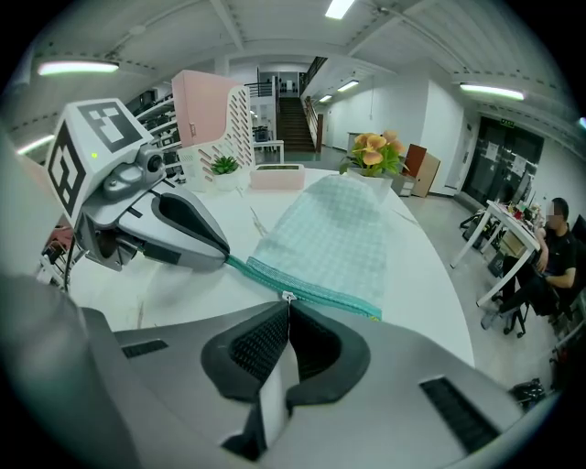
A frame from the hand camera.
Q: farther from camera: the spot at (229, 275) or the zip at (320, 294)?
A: spot at (229, 275)
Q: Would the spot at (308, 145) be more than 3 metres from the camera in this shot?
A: yep
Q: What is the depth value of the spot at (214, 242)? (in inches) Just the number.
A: 5.2
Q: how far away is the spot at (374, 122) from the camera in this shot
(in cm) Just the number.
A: 263.5
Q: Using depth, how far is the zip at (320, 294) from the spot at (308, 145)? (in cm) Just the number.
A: 498.3
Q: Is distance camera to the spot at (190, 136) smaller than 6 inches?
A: nope
